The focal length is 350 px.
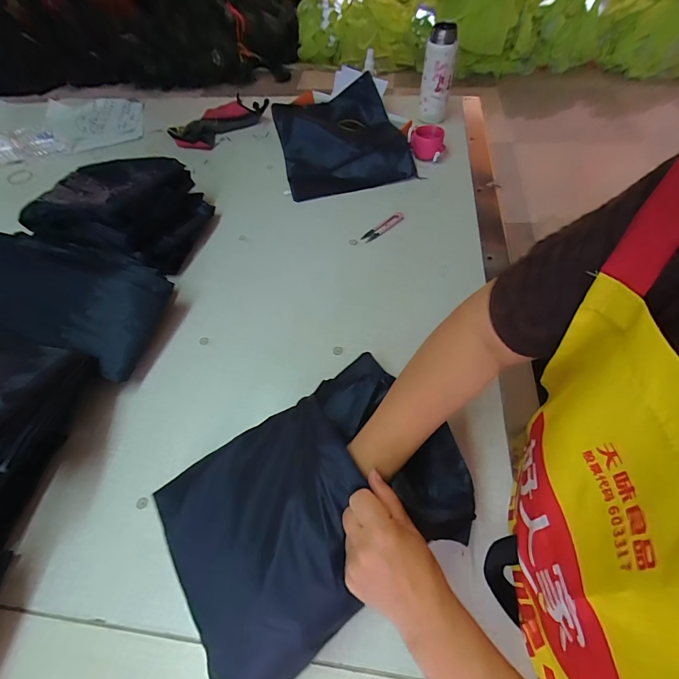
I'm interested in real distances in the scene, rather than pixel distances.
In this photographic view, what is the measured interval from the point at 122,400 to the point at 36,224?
0.421 m

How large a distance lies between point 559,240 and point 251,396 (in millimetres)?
425

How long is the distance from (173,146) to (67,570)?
0.904 meters

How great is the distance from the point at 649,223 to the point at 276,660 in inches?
16.60

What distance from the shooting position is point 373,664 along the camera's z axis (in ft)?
1.133

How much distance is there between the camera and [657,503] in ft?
0.571

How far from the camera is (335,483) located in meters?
0.336

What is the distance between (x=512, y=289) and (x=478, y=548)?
299 millimetres

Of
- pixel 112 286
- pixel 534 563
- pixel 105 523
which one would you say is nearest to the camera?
pixel 534 563

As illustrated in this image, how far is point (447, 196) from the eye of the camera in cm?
78.4

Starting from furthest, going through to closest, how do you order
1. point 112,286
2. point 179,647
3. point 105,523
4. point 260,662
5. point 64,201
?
point 64,201
point 112,286
point 105,523
point 179,647
point 260,662

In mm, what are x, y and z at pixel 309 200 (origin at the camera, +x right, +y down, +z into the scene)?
(-66, -298, 748)

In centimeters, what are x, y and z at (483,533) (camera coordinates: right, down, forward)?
(16.7, 22.5, 40.3)

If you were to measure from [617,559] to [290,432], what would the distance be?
288 millimetres

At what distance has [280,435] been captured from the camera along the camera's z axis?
1.278 ft

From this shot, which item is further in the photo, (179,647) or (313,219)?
(313,219)

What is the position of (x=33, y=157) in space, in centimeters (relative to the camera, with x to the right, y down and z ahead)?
(-76.3, -45.4, 86.5)

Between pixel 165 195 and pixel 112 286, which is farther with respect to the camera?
pixel 165 195

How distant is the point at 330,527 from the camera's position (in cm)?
32.3

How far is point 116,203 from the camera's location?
1.885ft

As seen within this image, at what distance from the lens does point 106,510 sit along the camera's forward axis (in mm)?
435

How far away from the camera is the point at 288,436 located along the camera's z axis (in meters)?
0.383

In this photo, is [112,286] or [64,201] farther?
[64,201]
